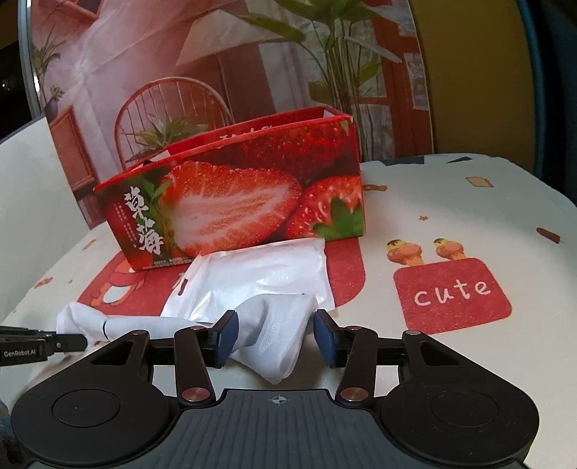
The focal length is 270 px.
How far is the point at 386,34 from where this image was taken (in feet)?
1.507

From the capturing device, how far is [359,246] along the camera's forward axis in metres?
0.279

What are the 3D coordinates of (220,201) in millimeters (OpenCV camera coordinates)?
(-60, -54, 277)

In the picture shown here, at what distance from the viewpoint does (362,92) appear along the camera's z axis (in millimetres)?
566

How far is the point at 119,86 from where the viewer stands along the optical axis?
61.3 cm

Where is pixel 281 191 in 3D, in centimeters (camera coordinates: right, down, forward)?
(0.4, -6.2, 26.9)

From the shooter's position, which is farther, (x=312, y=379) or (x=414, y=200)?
(x=414, y=200)

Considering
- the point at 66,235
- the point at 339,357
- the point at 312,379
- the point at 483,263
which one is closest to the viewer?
the point at 339,357

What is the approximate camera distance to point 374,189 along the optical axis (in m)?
0.390

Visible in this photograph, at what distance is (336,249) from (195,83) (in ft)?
2.071

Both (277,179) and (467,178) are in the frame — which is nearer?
(277,179)

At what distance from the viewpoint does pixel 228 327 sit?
0.111 meters

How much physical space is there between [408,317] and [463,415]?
6.14 inches

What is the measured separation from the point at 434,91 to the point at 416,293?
2.006 ft

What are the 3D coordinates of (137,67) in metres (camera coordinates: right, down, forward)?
(-0.415, -0.549, 0.578)

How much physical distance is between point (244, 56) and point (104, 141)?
1.807ft

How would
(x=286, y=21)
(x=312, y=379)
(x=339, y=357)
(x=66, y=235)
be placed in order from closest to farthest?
(x=339, y=357) < (x=312, y=379) < (x=286, y=21) < (x=66, y=235)

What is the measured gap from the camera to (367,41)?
0.482 meters

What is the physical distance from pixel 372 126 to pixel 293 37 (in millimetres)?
311

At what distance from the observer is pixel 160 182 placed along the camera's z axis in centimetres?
26.4

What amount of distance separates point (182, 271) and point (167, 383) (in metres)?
0.160

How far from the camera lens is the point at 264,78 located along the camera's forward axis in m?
0.588
